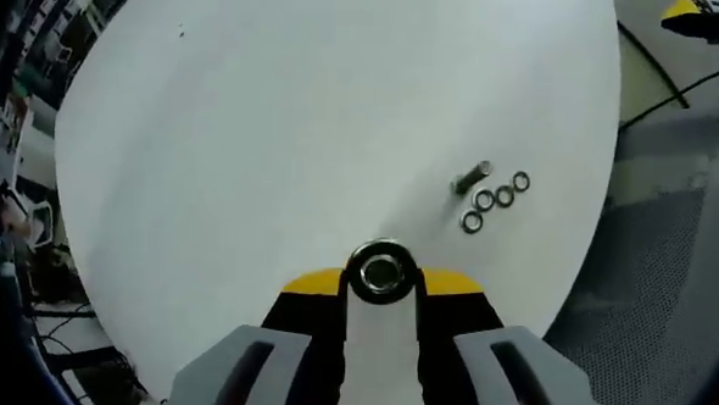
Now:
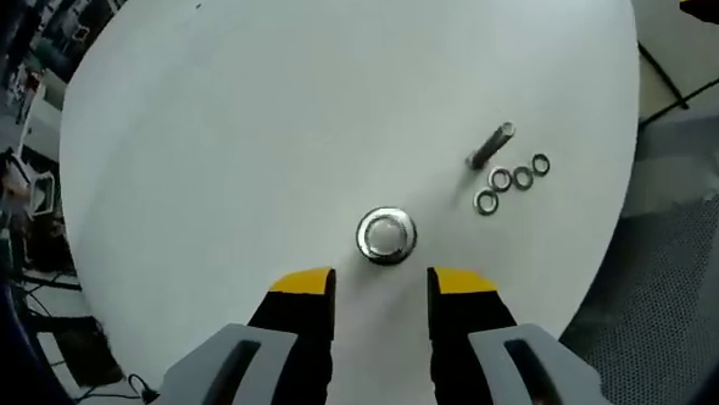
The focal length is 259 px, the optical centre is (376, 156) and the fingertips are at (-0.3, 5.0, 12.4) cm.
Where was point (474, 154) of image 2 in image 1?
[458, 180]
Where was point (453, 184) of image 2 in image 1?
[441, 204]
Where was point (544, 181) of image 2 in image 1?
[524, 196]
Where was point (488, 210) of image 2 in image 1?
[473, 228]
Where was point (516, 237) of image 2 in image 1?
[500, 248]
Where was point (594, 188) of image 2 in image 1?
[573, 198]
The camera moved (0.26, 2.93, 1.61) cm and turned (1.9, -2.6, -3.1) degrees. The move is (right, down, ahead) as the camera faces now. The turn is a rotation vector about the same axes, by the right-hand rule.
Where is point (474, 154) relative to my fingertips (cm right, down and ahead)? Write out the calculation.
Same point in image 1: (458, 180)
Lens distortion: small
Without the rotation = (458, 180) rotated by (-1.9, 2.6, 3.1) degrees = (470, 194)
Disparity in y = 194 − 154 = 40 px
Pixels from centre = 194 − 156 = 38 px
Depth = (focal length × move down − pixels from centre × move ahead) ÷ disparity = (259 × 2.93 − 38 × 1.61) ÷ 40 = (758.87 − 61.18) ÷ 40 = 697.69 ÷ 40 = 17.4 cm
Right of the camera ≈ 7.0 cm
Down from the camera ≈ -0.1 cm
From the fingertips = (right, down, depth) − fingertips = (7.0, -0.1, 17.4) − (-0.3, 5.0, 12.4) = (7.3, -5.1, 5.0) cm
Would closing now pinch that exact spot? no
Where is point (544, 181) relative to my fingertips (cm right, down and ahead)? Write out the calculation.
Same point in image 1: (524, 196)
Lens distortion: too large to triangulate
Estimated depth ≈ 17.6 cm
Right of the camera ≈ 13.5 cm
Down from the camera ≈ 2.0 cm
From the fingertips = (right, down, depth) − fingertips = (13.5, 2.0, 17.6) − (-0.3, 5.0, 12.4) = (13.8, -3.0, 5.2) cm
Would closing now pinch that exact spot? no
